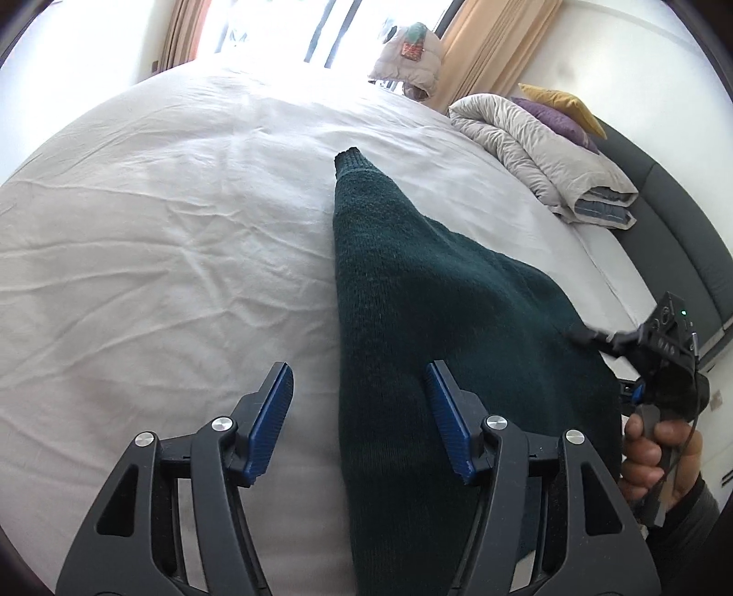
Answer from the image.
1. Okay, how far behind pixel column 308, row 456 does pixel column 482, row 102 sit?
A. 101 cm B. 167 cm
A
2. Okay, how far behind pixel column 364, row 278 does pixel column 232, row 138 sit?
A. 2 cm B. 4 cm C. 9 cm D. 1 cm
C
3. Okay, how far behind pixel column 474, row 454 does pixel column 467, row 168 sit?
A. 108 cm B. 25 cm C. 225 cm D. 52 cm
D
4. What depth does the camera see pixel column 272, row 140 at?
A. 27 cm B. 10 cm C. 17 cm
A
